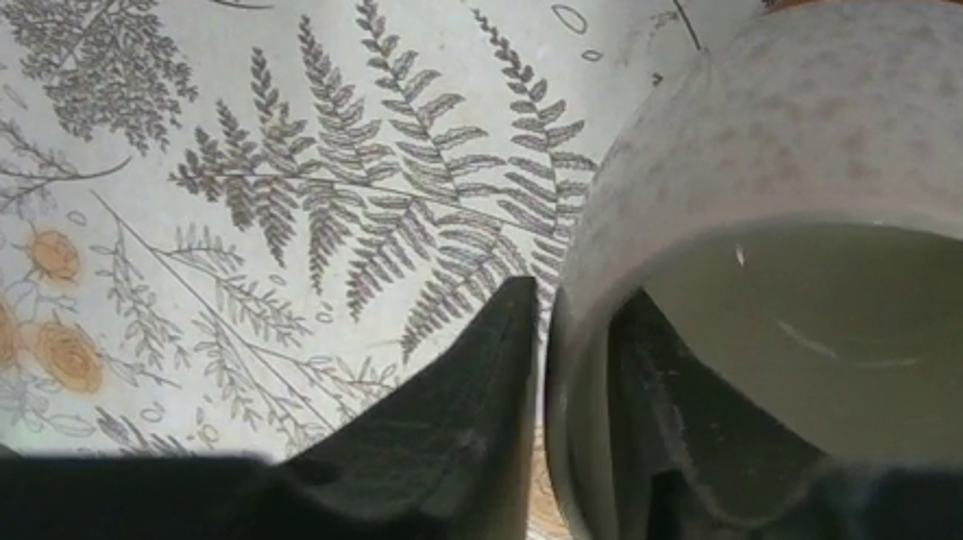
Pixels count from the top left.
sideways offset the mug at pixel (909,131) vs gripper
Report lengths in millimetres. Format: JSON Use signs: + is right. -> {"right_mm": 39}
